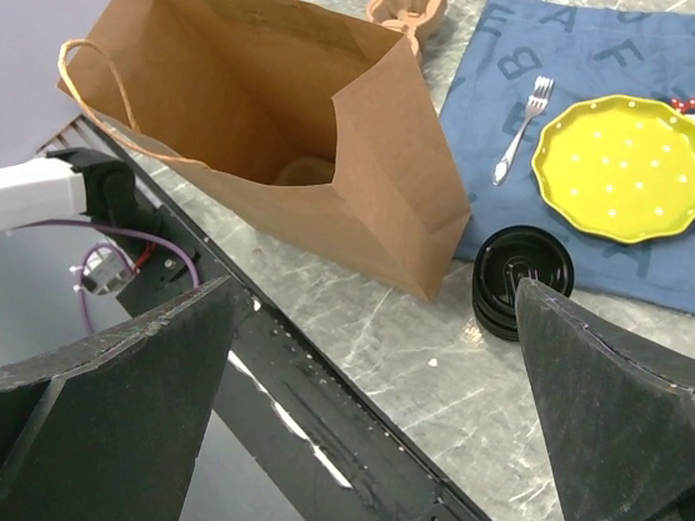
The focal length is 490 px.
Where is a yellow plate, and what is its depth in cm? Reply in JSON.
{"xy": [626, 166], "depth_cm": 56.8}
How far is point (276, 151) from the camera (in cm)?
62.1
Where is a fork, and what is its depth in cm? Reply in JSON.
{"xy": [544, 85], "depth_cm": 64.6}
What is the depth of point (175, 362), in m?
0.111
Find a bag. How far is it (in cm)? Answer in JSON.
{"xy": [274, 91], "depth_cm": 50.8}
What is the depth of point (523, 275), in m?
0.462
